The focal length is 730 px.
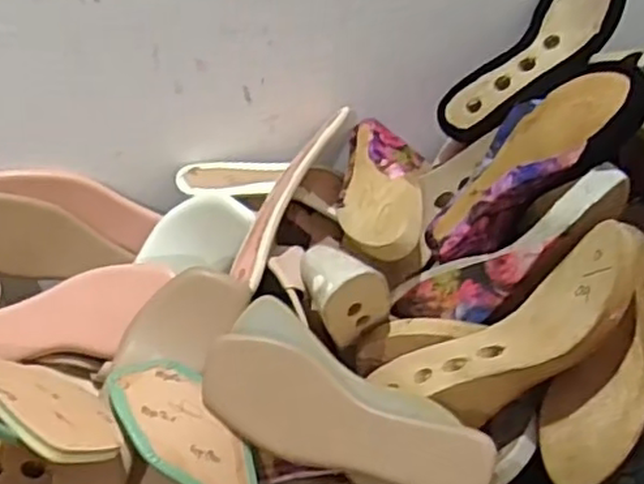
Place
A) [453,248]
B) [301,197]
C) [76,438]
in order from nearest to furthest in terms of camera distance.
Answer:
[76,438] → [453,248] → [301,197]

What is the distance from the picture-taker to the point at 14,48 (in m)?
0.663

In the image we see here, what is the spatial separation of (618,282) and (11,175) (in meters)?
0.546

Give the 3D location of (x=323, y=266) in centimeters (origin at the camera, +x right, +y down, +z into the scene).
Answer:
(0.2, 2.2, 60.9)

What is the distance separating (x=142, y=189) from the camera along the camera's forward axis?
2.564ft

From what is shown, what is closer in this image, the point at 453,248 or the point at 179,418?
the point at 179,418

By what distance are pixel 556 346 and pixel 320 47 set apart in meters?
0.379

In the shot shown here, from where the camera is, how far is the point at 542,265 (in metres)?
0.616

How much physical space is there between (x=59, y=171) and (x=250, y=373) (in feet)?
0.981

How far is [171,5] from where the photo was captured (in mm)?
686

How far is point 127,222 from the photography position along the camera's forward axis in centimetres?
75.5

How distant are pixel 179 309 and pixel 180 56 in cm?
24.6

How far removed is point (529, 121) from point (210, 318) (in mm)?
322

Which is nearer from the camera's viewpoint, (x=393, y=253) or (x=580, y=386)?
(x=580, y=386)

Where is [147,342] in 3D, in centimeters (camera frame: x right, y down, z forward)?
(-14.9, 8.6, 61.9)

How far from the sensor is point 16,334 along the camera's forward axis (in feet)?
2.147

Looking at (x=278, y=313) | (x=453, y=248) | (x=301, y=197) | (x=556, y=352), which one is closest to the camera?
(x=556, y=352)

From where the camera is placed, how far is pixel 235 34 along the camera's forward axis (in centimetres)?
71.9

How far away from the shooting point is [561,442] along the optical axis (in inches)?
22.62

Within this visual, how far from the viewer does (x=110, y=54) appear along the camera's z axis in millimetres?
696

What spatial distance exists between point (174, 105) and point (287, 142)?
0.130m

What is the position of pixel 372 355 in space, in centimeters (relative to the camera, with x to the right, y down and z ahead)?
(4.4, 10.1, 64.1)

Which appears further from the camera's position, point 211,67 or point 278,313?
point 211,67
